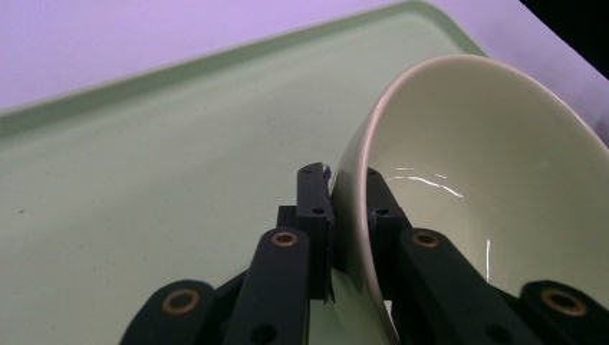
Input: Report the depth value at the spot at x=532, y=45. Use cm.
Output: Somewhere near 34.5cm.
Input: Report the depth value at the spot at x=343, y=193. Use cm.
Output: Somewhere near 8.6cm.
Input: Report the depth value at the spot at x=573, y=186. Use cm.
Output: Somewhere near 14.3cm.
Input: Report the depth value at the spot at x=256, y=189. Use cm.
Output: Somewhere near 14.9cm.
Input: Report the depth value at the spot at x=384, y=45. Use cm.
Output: Somewhere near 24.2cm.
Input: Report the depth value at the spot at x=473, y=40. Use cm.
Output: Somewhere near 27.4cm.
